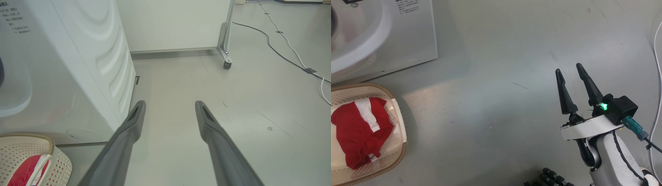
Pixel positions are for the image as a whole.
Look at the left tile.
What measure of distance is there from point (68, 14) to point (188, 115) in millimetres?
517

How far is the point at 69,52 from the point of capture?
0.252 m

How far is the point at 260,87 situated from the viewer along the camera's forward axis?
67.8 cm

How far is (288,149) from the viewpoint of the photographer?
0.448 meters

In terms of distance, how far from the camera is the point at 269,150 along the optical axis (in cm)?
45.2

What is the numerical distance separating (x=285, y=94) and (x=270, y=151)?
373mm

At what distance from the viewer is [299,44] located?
3.301ft

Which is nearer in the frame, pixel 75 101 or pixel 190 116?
pixel 75 101

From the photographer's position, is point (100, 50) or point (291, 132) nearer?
point (100, 50)

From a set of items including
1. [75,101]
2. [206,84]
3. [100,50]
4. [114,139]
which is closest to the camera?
[114,139]

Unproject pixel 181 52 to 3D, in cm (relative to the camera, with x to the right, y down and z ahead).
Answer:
(13.9, -39.5, 101.0)

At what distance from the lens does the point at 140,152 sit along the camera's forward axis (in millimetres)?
486

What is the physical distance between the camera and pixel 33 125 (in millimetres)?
381

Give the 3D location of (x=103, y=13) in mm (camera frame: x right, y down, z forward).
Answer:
(-199, -291, 414)

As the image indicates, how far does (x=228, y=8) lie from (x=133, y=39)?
592mm

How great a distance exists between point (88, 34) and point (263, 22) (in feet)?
6.150

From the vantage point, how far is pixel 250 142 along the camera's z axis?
48.0 cm

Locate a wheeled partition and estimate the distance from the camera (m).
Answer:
[225, 46], 0.867 m
